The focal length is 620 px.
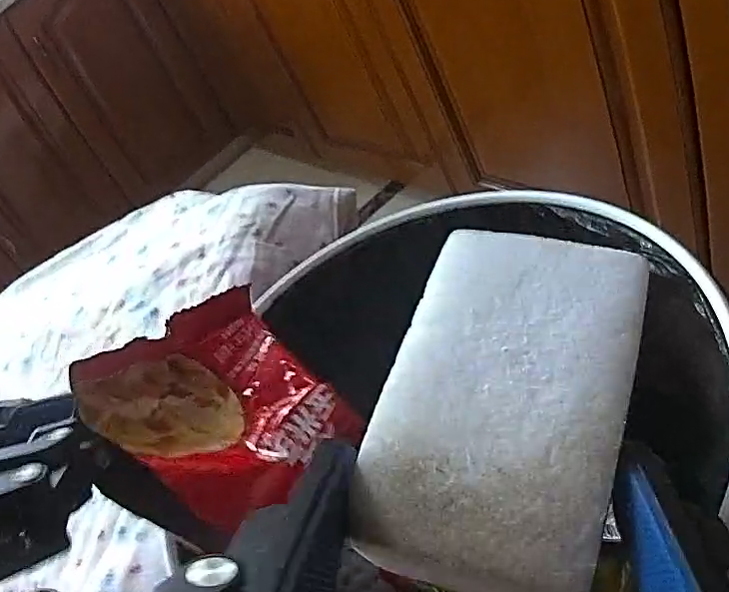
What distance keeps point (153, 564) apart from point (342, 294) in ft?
0.444

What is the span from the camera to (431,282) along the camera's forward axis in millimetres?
145

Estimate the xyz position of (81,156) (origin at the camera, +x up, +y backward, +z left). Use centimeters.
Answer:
(34.3, -141.0, 72.6)

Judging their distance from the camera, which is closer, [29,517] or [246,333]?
[29,517]

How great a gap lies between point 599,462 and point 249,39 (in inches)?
47.32

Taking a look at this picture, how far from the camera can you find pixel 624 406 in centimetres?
11.6

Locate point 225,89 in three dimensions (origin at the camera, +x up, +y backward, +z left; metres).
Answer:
(0.509, -1.455, 0.362)

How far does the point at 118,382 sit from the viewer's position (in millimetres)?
153

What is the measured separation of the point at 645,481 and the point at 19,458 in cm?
12.8

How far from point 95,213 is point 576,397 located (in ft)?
5.173

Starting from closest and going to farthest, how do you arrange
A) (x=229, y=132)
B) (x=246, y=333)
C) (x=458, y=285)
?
(x=458, y=285)
(x=246, y=333)
(x=229, y=132)

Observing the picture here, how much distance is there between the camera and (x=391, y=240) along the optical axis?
25.2 centimetres

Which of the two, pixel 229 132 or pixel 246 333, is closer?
pixel 246 333

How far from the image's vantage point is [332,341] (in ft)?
0.858

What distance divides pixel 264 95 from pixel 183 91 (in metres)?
0.335

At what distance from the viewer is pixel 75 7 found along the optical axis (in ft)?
4.129

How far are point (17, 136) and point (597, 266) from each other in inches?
60.27

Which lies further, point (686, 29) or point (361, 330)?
point (686, 29)

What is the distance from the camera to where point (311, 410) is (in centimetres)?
16.3

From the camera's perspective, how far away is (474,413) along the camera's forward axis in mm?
121

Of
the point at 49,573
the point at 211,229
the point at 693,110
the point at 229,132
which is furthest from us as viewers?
the point at 229,132

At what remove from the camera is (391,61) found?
83.6 cm

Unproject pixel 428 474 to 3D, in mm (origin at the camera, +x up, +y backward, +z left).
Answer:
(-35, -117, -12)
